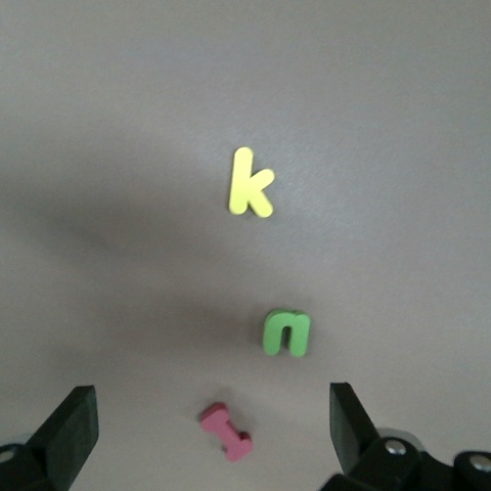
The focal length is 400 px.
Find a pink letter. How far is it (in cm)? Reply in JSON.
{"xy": [226, 431], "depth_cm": 21.8}
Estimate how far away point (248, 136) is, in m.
0.204
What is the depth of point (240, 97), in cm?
20.1
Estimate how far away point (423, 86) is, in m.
0.207
